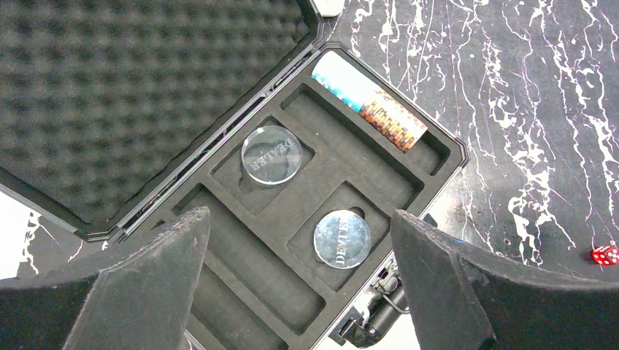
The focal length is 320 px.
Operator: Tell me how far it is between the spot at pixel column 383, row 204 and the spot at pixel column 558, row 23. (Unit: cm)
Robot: 40.2 cm.
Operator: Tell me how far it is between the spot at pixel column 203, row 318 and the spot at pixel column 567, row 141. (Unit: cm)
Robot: 49.0 cm.
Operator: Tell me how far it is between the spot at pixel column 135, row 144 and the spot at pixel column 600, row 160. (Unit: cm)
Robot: 55.5 cm.
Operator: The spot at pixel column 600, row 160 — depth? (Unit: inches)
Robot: 15.8 in.
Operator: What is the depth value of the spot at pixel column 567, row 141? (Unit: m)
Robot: 0.406 m.
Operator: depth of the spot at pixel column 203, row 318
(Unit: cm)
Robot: 30.5 cm.
